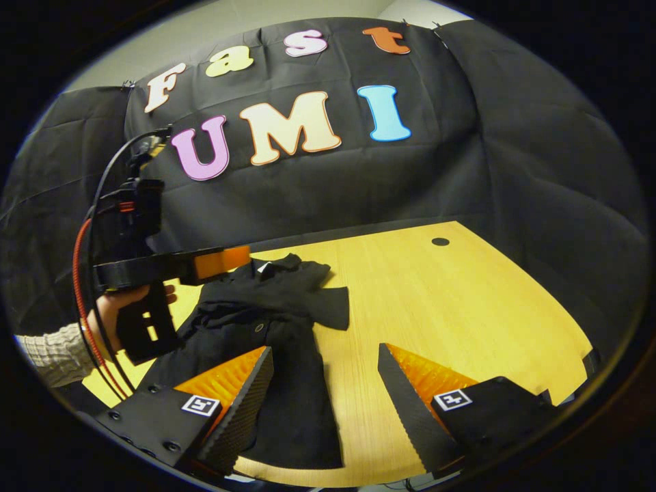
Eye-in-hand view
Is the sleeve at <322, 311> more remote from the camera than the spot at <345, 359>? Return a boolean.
true
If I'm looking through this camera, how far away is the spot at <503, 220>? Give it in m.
0.809 metres
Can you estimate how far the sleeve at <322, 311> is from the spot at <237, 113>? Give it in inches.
35.5 inches
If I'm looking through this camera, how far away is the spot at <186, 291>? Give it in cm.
54.9 centimetres
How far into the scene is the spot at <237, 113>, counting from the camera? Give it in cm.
72.1 centimetres
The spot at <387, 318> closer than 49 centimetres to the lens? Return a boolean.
true
